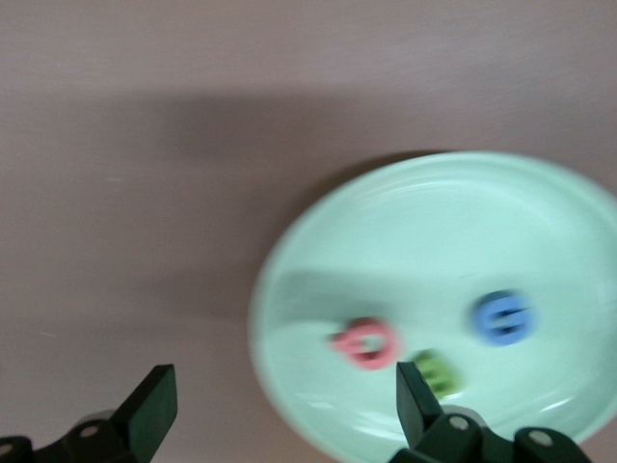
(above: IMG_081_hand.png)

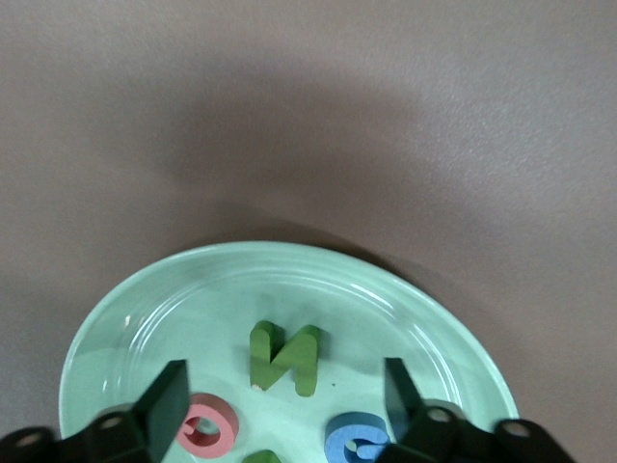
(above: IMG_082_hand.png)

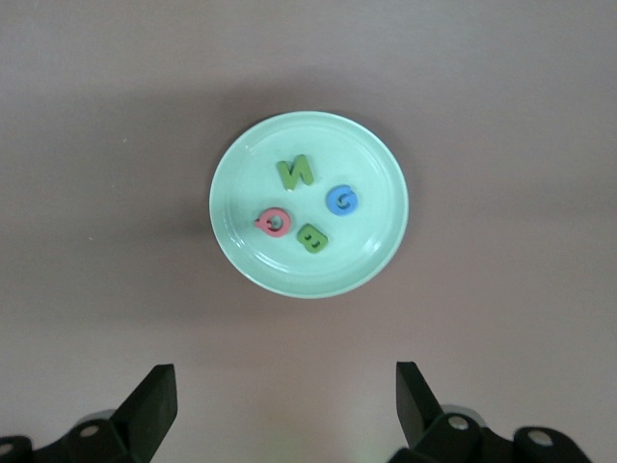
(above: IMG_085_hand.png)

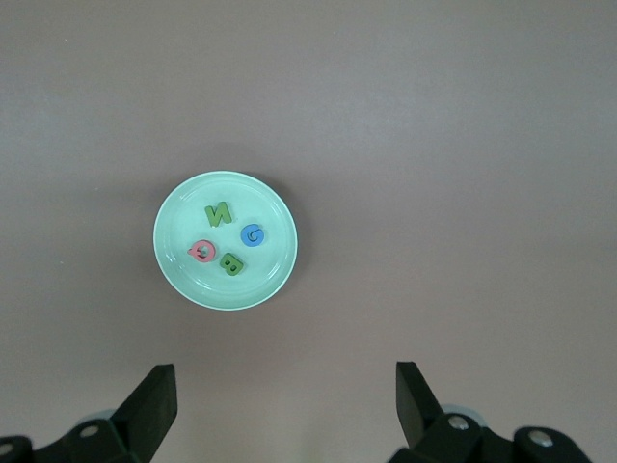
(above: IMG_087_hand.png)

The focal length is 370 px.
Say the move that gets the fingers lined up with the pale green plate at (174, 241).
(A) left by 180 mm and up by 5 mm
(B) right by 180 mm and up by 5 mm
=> (A) left by 180 mm and up by 5 mm
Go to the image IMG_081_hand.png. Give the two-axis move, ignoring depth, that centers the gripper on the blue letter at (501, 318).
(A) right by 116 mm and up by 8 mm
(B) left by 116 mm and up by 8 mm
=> (A) right by 116 mm and up by 8 mm
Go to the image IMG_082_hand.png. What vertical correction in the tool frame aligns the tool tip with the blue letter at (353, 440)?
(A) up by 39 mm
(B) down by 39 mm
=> (B) down by 39 mm
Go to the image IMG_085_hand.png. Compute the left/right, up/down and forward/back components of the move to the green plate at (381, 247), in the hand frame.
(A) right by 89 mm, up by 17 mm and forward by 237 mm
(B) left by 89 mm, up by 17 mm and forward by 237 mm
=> (A) right by 89 mm, up by 17 mm and forward by 237 mm
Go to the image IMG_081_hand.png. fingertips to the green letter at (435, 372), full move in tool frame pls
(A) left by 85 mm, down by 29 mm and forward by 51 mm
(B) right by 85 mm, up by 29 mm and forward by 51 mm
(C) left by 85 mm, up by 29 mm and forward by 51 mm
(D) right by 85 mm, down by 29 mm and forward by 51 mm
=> (D) right by 85 mm, down by 29 mm and forward by 51 mm
